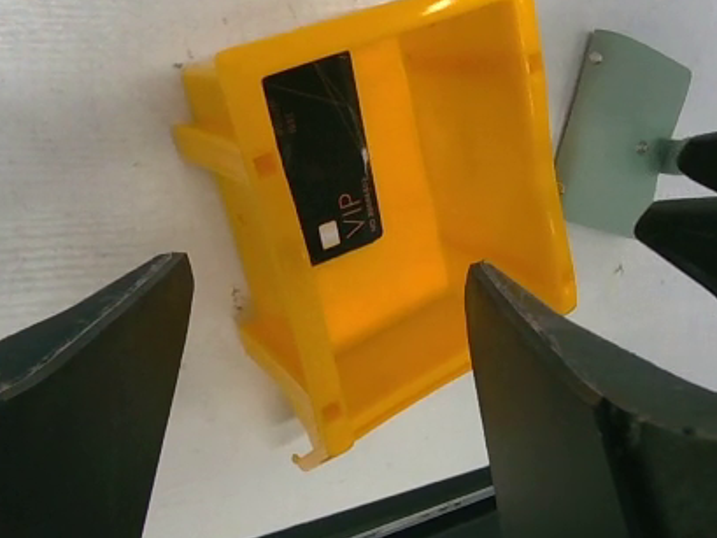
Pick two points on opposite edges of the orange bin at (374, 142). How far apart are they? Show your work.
Actual size ≈ 12.8 cm
Edges: (244, 265), (554, 175)
Size in the image = √((554 - 244)² + (265 - 175)²) = 323 px
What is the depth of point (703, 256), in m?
0.198
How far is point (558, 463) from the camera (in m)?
0.083
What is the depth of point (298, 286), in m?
0.217
